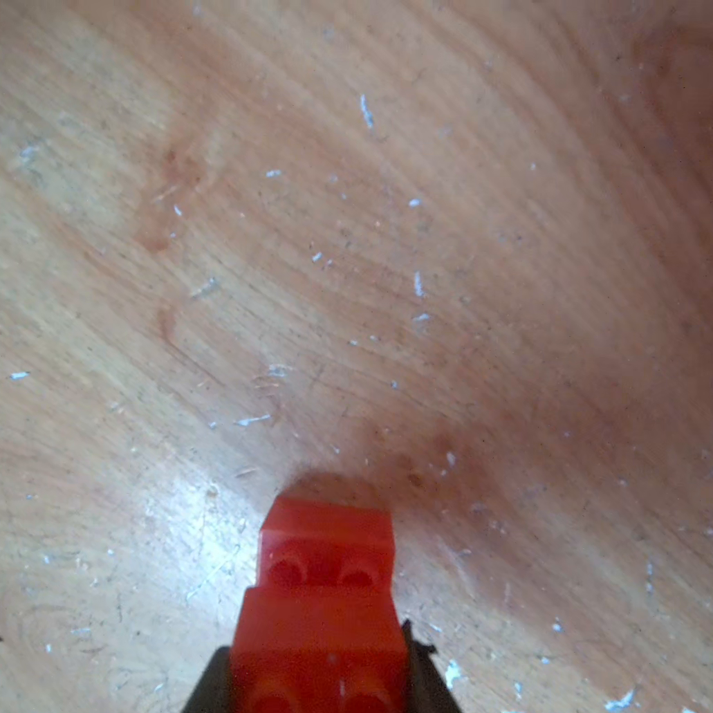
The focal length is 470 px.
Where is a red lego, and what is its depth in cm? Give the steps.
Position in the image: (317, 664)
Opposite edges: (229, 657), (406, 661)
Apparent size = √((406 - 229)² + (661 - 657)²) = 177 px
Real size ≈ 3.1 cm
Distance = focal length × real size / apparent size = 470 × 3.1 / 177 = 8.2 cm
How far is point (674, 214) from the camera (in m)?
0.106
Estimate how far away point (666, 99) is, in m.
0.103
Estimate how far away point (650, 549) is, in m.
0.117
